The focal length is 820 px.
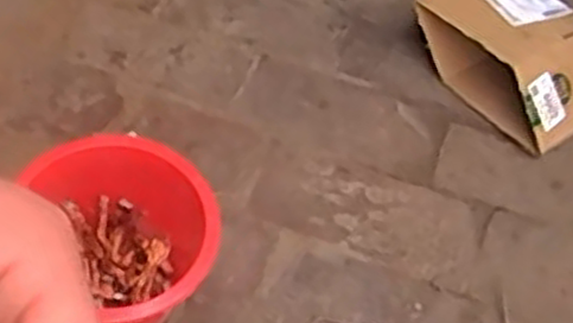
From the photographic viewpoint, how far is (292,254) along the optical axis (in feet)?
2.740

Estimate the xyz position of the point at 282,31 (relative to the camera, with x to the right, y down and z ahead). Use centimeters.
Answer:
(-0.5, -16.6, 105.4)

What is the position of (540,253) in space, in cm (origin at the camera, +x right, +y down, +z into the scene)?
(25.8, 9.4, 86.5)

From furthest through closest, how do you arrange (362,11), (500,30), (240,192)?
(362,11) → (500,30) → (240,192)

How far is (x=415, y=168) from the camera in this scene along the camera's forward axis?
93.5 centimetres

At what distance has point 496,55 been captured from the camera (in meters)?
0.949

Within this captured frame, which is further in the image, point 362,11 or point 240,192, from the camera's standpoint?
point 362,11

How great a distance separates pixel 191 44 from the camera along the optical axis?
3.332 ft

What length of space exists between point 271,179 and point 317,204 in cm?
6.0

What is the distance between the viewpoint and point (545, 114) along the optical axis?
3.090ft

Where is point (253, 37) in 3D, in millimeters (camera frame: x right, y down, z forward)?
(-42, -156, 1033)

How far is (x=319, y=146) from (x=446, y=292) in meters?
0.218

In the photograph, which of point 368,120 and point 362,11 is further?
point 362,11

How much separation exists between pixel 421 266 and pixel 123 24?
47.6 cm

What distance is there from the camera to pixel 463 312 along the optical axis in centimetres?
81.8

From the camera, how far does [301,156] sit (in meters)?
0.925

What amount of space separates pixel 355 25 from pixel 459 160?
0.244 metres

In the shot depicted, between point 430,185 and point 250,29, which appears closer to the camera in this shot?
point 430,185

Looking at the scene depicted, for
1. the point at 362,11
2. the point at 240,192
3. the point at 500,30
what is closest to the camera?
the point at 240,192

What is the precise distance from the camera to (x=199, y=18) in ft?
3.422

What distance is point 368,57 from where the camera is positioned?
3.410 feet

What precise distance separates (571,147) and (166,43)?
490 mm

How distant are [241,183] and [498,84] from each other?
31.5cm
